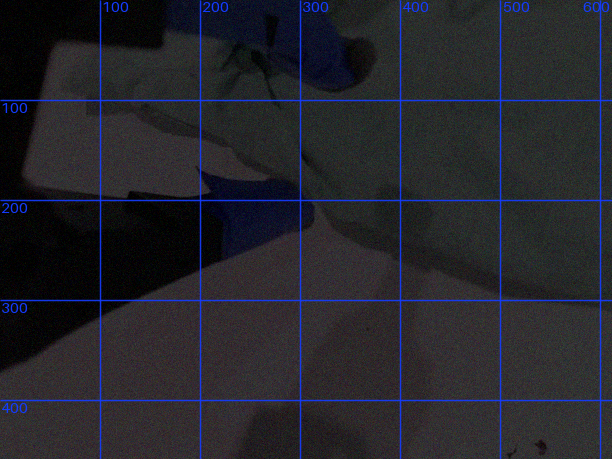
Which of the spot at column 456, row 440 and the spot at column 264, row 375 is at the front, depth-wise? the spot at column 456, row 440
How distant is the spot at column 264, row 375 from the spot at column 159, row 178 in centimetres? 11.0 centimetres
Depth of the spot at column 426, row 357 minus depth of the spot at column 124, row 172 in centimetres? -10.6 centimetres
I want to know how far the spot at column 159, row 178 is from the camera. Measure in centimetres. 22.5 centimetres
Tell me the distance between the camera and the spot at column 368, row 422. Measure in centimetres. 13.9 centimetres
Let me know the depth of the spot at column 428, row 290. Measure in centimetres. 14.0 centimetres
